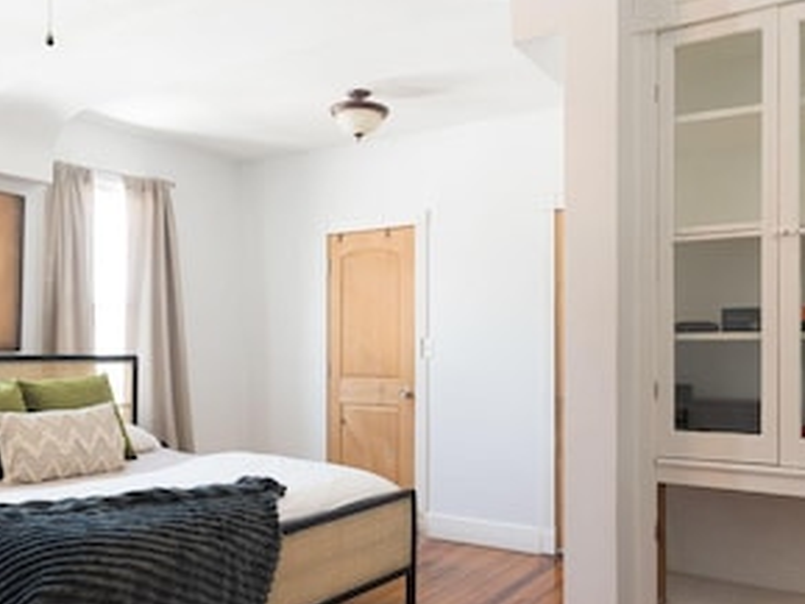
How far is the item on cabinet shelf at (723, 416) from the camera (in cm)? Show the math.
Edges: (686, 415), (761, 416)
True size ≈ 21.2 cm
Apparent size = √((761 - 686)² + (416 - 415)²) = 75 px
Focal length ≈ 770 px
Depth = focal length · true size / apparent size = 770 · 21.2 / 75 = 217.7 cm
